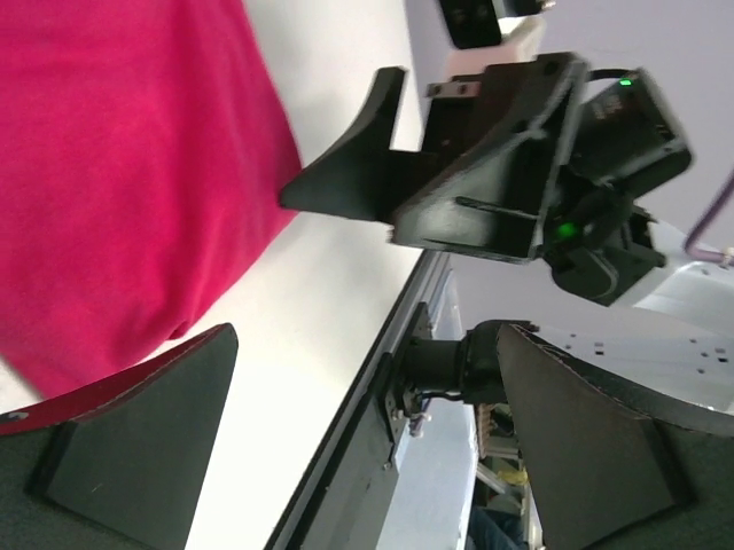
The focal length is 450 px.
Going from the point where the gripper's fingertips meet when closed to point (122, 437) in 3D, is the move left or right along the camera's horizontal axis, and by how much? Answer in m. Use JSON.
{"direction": "left", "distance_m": 0.042}

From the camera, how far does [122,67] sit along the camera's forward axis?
175mm

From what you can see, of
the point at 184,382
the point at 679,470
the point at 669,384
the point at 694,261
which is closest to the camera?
the point at 679,470

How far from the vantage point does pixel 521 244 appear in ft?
0.720

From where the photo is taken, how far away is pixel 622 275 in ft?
1.058

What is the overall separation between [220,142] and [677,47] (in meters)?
0.606

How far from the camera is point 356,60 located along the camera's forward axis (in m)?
0.443

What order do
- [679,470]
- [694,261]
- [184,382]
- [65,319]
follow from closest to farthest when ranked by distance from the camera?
1. [679,470]
2. [184,382]
3. [65,319]
4. [694,261]

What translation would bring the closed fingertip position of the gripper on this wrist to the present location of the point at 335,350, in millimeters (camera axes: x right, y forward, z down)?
(-18, 238, 37)

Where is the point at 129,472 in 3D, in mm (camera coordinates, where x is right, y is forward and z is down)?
(-43, 86, 35)

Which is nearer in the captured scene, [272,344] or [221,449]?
[221,449]

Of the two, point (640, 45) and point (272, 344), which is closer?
point (272, 344)

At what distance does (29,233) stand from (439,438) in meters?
0.662

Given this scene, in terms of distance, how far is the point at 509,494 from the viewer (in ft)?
8.886

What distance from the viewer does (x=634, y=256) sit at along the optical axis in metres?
0.309

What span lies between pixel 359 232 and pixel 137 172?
0.906ft

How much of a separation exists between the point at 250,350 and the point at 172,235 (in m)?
0.107

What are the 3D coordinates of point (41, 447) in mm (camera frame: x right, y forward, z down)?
(-44, 64, 22)

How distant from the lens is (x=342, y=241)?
40.5 centimetres

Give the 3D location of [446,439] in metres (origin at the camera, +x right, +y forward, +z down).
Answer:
(0.148, 0.755, 0.255)

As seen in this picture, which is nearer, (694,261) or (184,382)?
(184,382)

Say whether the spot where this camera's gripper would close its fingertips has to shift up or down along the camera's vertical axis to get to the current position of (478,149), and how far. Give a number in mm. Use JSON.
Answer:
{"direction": "up", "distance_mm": 80}

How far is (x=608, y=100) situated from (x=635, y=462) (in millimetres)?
263

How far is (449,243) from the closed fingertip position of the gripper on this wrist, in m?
0.075

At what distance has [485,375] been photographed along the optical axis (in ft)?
1.599

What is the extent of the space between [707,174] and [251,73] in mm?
626

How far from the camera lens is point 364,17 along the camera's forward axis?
464 mm
